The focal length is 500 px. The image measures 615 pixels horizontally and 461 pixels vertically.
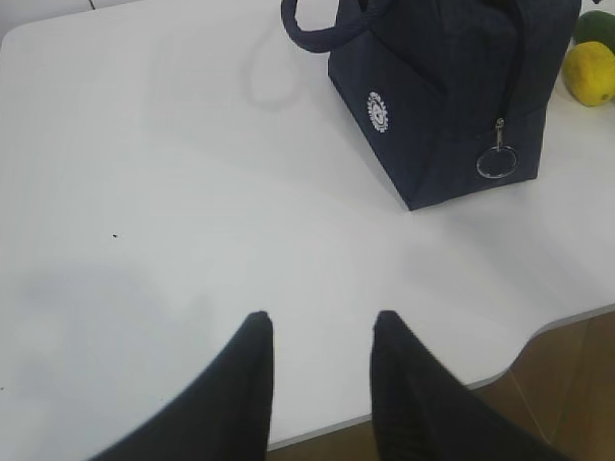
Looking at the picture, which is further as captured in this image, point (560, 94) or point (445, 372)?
point (560, 94)

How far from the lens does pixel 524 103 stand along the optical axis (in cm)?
36.0

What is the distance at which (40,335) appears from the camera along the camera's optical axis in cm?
38.5

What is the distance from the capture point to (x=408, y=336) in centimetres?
10.2

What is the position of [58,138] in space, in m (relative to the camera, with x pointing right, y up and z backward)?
(-0.253, 0.094, -0.514)

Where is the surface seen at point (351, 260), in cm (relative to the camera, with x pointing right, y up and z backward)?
(3.6, -2.4, -41.2)

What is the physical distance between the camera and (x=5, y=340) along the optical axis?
0.384 meters

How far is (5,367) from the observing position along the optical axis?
0.371m

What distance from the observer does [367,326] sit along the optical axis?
377 millimetres

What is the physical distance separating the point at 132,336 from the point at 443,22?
30.9cm

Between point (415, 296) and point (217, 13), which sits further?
point (217, 13)

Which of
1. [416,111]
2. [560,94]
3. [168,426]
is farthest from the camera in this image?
[560,94]

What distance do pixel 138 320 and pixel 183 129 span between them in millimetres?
214

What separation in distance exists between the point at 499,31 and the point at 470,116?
6.2 cm

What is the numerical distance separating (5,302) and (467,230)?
14.89 inches

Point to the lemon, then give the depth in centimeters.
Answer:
[594,71], 48.4 centimeters

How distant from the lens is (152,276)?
0.411 m

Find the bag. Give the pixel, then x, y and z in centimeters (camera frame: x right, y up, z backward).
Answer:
(454, 90), at (10.0, 9.5, -33.8)

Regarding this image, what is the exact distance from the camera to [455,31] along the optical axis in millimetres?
314
